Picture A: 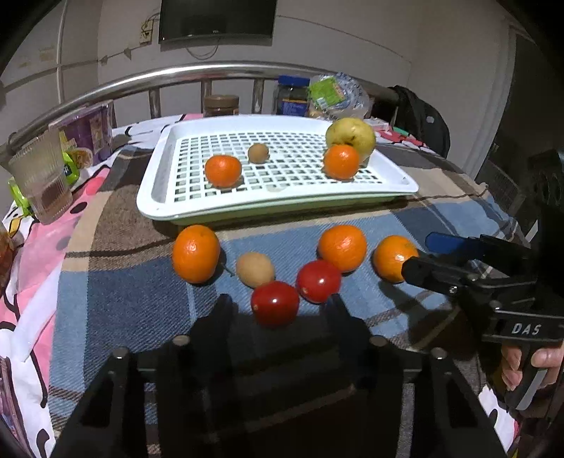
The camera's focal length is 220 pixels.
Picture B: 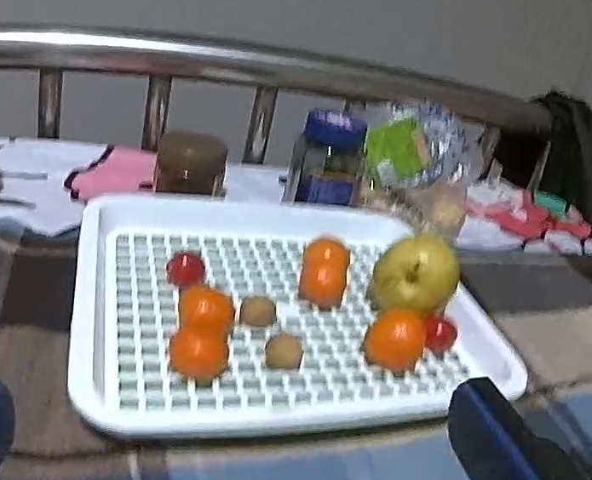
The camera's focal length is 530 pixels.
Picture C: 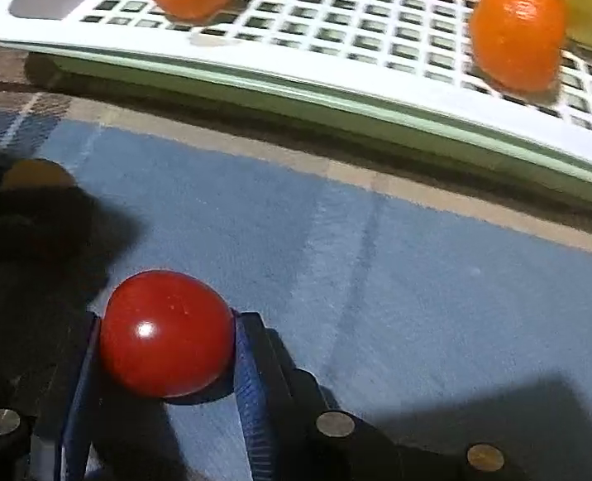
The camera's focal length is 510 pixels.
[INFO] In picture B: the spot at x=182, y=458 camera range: 27.6 cm.
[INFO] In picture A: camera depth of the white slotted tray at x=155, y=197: 16.5 cm.
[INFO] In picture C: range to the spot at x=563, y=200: 16.4 cm.
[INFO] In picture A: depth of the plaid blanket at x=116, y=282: 13.2 cm.
